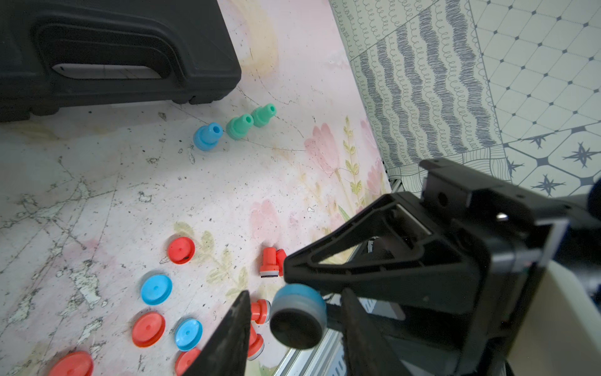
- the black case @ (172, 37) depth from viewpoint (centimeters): 19.8
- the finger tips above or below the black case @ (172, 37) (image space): below
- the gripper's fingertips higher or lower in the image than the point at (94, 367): higher
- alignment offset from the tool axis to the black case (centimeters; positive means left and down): (11.7, -11.3)
